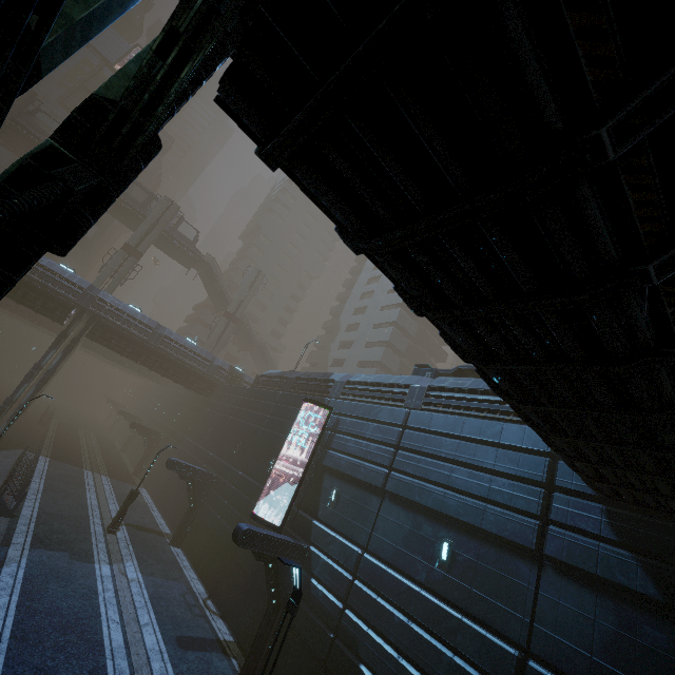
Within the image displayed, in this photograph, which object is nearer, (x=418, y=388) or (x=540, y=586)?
(x=540, y=586)

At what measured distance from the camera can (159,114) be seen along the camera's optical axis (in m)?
2.62

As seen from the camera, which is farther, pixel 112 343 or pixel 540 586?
pixel 112 343

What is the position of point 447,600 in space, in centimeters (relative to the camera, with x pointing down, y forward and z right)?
(827, 1061, 346)

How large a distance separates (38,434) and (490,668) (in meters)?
44.8

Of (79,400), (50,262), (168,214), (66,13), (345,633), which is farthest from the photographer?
(79,400)

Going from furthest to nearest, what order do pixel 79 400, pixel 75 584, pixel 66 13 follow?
pixel 79 400 > pixel 75 584 > pixel 66 13

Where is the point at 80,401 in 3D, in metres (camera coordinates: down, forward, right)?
(14.05, 74.31, -56.55)

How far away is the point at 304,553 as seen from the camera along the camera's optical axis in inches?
583

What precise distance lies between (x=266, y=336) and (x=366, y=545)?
53977mm

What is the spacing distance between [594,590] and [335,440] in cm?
1136

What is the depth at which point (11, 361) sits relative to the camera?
67.7 m

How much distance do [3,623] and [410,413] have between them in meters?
15.5

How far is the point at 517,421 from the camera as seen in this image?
12.2 metres

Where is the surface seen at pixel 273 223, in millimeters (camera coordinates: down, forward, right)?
(-23289, 68688, -12986)

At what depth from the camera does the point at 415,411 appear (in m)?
15.0

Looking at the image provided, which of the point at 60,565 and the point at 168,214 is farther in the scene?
the point at 168,214

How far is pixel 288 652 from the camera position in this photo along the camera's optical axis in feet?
43.4

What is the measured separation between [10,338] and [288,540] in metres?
83.8

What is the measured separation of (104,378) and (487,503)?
3471 inches

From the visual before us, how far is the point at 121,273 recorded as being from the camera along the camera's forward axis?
3912 cm

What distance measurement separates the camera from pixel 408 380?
17297 mm

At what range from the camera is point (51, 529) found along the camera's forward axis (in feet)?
57.5
